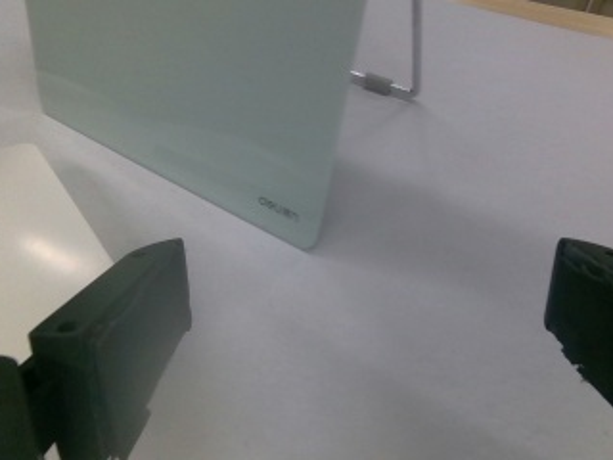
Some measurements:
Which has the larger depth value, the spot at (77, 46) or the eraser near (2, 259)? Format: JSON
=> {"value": "spot at (77, 46)"}
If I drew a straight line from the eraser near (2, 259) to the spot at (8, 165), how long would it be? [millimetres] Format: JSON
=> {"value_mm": 62}
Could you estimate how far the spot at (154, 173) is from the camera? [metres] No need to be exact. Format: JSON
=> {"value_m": 0.23}
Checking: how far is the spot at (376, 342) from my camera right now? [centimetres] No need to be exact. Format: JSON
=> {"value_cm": 16}
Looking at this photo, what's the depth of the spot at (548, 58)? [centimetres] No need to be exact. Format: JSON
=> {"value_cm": 30}
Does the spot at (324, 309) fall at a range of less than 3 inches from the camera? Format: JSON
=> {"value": false}
